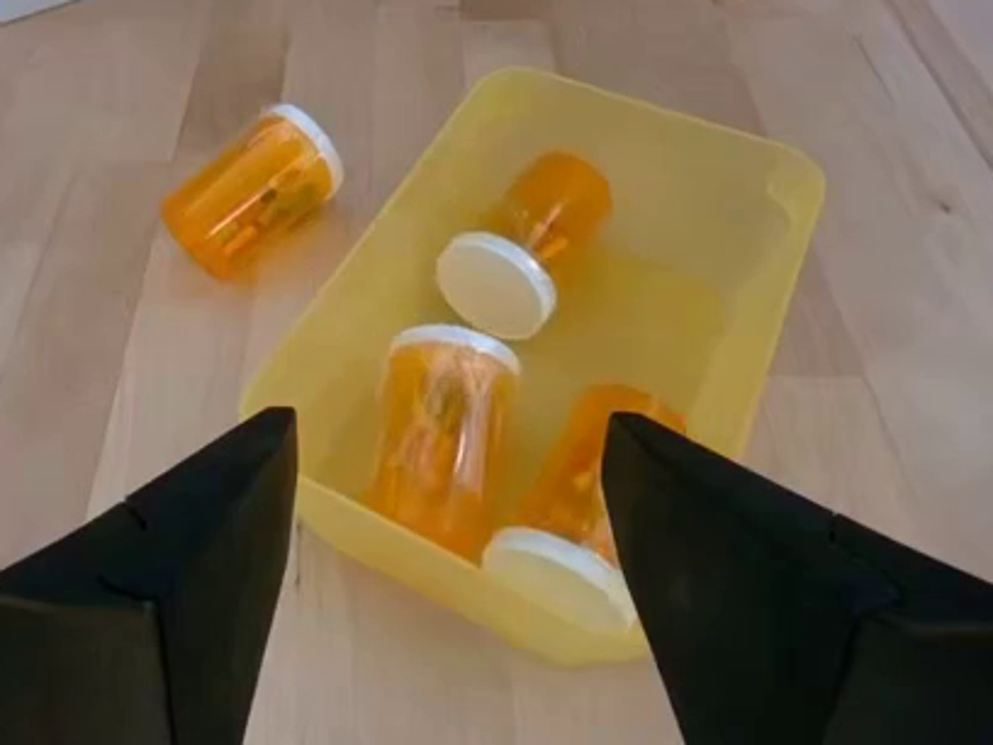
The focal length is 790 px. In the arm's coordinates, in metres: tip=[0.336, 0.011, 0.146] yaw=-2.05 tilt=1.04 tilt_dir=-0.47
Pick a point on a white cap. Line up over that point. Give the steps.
White cap: pixel (497, 283)
Going straight down, the gripper lands at: (429, 721)
Error right in the picture ≈ 0.027 m
Error up in the picture ≈ 0.130 m
Picture right, in the arm's axes = (cos(yaw), sin(yaw)) = (cos(-2.05), sin(-2.05)) = (-0.461, -0.887)
Picture up, in the arm's axes = (-sin(yaw), cos(yaw)) = (0.887, -0.461)
Move = error right * picture right + error up * picture up = 0.027 * (-0.461, -0.887) + 0.130 * (0.887, -0.461) = (0.103, -0.084) m
Goal = tip + move = (0.336, 0.011) + (0.103, -0.084) = (0.439, -0.073) m
Length of the move = sqrt(0.103^2 + (-0.084)^2) = 0.133 m
Already lined up (within 0.02 m)? 0.133 >= 0.02, so no
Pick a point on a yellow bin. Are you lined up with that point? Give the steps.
Yellow bin: pixel (663, 327)
Going straight down, the gripper lands at: (429, 721)
Error right in the picture ≈ 0.097 m
Error up in the picture ≈ 0.139 m
Picture right, in the arm's axes = (cos(yaw), sin(yaw)) = (cos(-2.05), sin(-2.05)) = (-0.461, -0.887)
Picture up, in the arm's axes = (-sin(yaw), cos(yaw)) = (0.887, -0.461)
Move = error right * picture right + error up * picture up = 0.097 * (-0.461, -0.887) + 0.139 * (0.887, -0.461) = (0.079, -0.150) m
Goal = tip + move = (0.336, 0.011) + (0.079, -0.150) = (0.415, -0.139) m
Length of the move = sqrt(0.079^2 + (-0.150)^2) = 0.170 m
Lined up (within 0.02 m)? 0.170 >= 0.02, so no
